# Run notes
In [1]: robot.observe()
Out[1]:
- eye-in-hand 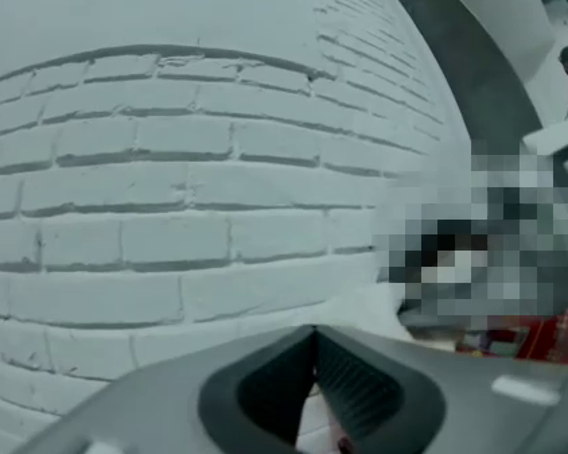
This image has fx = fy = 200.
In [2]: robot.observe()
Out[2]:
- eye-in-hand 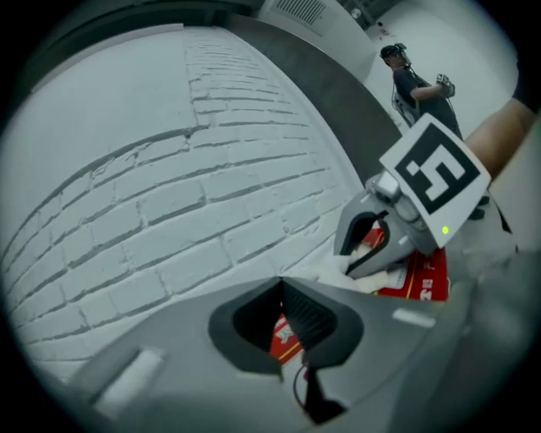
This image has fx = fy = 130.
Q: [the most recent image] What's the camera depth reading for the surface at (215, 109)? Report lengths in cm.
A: 27.1 centimeters
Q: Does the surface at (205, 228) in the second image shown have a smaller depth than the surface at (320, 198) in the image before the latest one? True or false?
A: true
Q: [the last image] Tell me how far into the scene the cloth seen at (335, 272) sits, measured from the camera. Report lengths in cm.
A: 13.2 centimeters
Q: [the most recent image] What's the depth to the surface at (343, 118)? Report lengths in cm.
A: 36.1 centimeters
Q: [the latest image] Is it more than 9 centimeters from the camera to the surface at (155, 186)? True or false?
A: true
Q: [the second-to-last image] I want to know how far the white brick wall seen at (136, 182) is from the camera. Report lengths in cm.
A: 20.7 centimeters
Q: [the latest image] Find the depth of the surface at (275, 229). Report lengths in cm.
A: 26.7 centimeters
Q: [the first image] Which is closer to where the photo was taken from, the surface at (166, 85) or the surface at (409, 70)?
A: the surface at (166, 85)
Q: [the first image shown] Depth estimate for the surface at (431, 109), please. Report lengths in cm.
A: 41.8 centimeters
